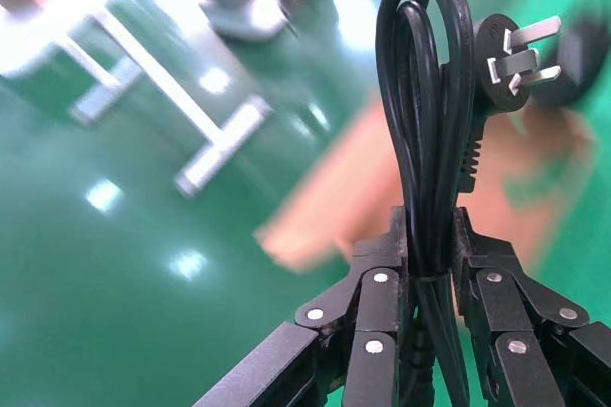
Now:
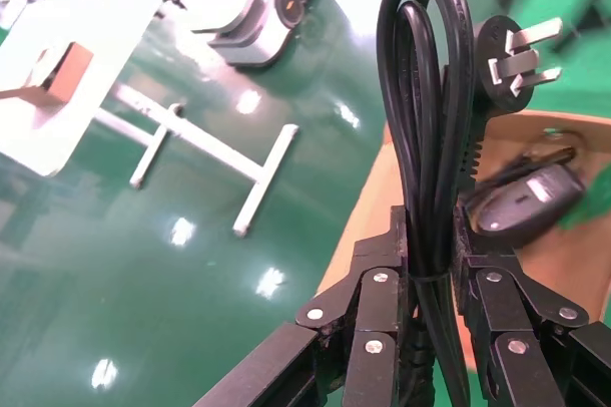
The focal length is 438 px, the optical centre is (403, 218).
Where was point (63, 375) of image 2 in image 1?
out of view
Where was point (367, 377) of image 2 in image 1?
on the gripper
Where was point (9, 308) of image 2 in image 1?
out of view
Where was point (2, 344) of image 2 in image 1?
out of view
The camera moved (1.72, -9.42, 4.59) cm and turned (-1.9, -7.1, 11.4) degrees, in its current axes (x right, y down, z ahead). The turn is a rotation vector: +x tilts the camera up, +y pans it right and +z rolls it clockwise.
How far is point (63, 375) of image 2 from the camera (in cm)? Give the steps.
Same point in image 1: out of view, so can't triangulate
Depth by eye ≈ 69.3 cm
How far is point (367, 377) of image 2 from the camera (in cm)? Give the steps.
Same point in image 1: it moves with the camera, so can't triangulate
Depth by eye ≈ 8.8 cm
